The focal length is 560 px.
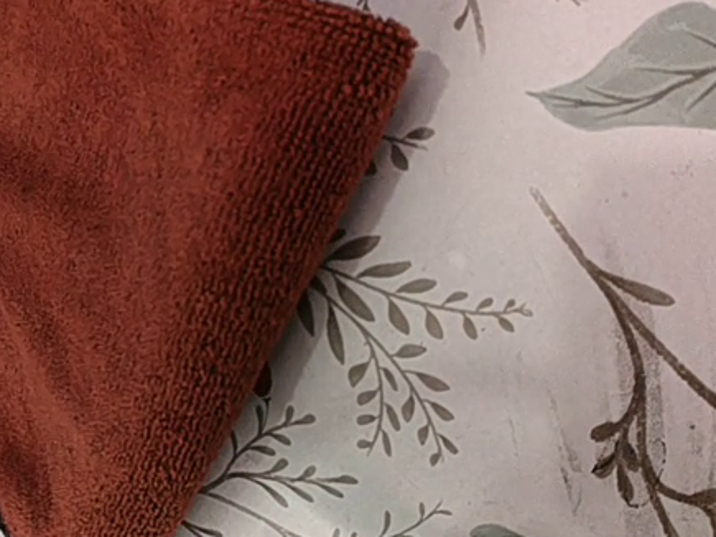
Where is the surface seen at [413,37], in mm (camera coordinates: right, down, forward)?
(10, -38, 88)

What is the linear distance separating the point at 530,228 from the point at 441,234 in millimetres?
14

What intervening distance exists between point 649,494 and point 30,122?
15.7cm

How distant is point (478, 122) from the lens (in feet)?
0.277

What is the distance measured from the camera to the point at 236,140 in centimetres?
9.1

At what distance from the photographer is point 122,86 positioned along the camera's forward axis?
10.7 cm

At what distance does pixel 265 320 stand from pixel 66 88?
0.077 meters

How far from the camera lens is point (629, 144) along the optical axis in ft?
0.242

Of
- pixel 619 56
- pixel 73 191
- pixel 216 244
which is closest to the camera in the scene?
pixel 619 56

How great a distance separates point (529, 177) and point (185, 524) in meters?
0.112

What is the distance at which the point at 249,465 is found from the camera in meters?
0.112

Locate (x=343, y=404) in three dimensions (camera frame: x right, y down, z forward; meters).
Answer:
(-0.003, 0.025, 0.100)

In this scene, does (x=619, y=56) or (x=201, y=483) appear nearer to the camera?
(x=619, y=56)

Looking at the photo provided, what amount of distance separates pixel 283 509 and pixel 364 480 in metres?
0.022

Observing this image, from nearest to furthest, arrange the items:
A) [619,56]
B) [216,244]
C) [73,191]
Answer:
[619,56], [216,244], [73,191]

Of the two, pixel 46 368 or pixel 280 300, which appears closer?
pixel 280 300

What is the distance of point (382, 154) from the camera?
9.3 cm

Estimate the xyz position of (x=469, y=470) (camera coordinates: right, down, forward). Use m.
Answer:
(0.019, 0.033, 0.089)

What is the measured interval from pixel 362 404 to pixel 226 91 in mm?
60

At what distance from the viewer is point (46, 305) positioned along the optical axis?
0.406 ft

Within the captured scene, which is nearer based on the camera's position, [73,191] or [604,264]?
[604,264]

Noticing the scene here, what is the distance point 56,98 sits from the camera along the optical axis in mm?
119

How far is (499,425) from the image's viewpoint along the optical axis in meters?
0.086
